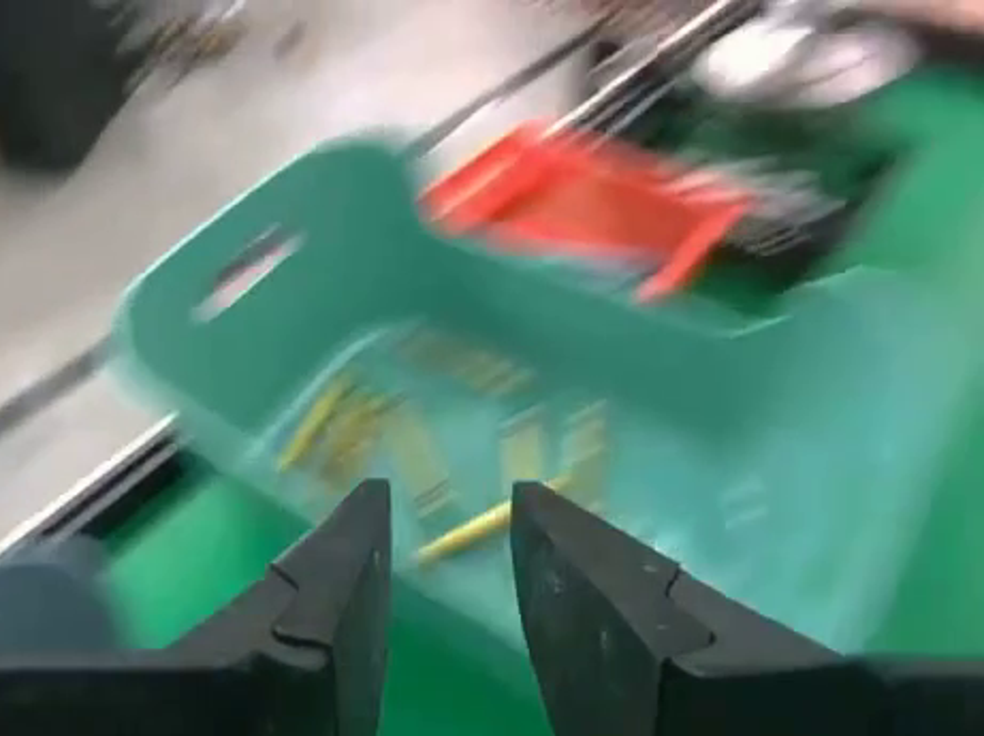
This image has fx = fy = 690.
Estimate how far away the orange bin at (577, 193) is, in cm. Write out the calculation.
Physical span ≈ 15.6 cm
Opposite edges: (468, 162), (711, 249)
Apparent span = sqrt((711 - 468)^2 + (249 - 162)^2) = 258 px
Depth = focal length * physical span / apparent span = 690 * 15.6 / 258 = 41.7 cm
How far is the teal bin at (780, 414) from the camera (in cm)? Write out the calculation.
Physical span ≈ 37.2 cm
Opposite edges: (144, 277), (932, 486)
Apparent span = sqrt((932 - 144)^2 + (486 - 277)^2) = 815 px
Depth = focal length * physical span / apparent span = 690 * 37.2 / 815 = 31.5 cm
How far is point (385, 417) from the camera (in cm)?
37.3
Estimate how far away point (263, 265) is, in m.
0.358
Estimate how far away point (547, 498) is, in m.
0.098
